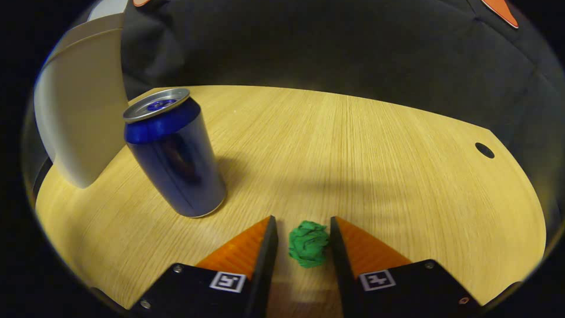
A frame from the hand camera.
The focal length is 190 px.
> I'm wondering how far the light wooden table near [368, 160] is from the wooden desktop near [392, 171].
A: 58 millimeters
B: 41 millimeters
B
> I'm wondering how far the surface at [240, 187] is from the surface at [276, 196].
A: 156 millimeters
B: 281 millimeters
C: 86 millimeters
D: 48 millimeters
D
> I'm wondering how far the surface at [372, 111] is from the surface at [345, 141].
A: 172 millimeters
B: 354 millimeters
A
